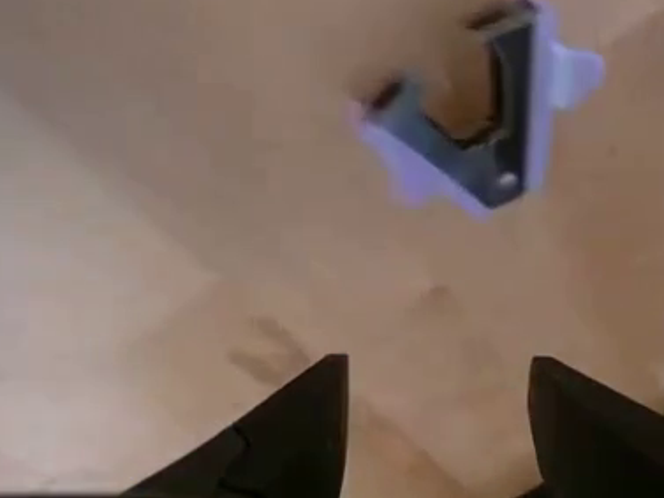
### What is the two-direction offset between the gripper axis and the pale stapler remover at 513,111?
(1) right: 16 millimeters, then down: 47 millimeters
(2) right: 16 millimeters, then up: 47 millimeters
(2) right: 16 millimeters, then up: 47 millimeters

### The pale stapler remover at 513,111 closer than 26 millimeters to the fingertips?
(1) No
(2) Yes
(1) No

